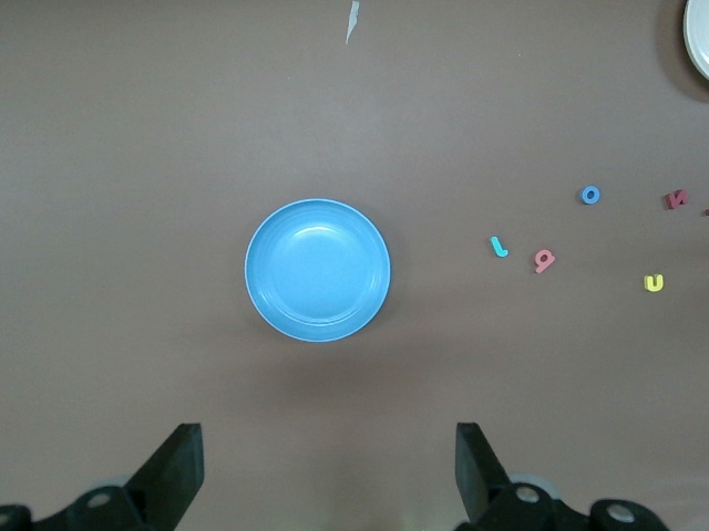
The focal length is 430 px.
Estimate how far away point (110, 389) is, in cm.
62.3
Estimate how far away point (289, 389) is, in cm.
63.1
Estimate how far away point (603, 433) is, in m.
0.658
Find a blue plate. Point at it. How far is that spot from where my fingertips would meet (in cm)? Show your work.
Where the fingertips would meet: pixel (330, 432), depth ~ 16.4 cm
Blue plate: pixel (316, 268), depth ~ 60.0 cm
Ahead = object depth - fingertip depth = 60.0 - 16.4 = 43.6 cm
Right of the fingertips ~ -4.8 cm
Down from the fingertips ~ -6.5 cm
Total distance = sqrt(ahead**2 + right**2 + down**2) = sqrt(43.6**2 + (-4.8)**2 + (-6.5)**2) = 44.3 cm
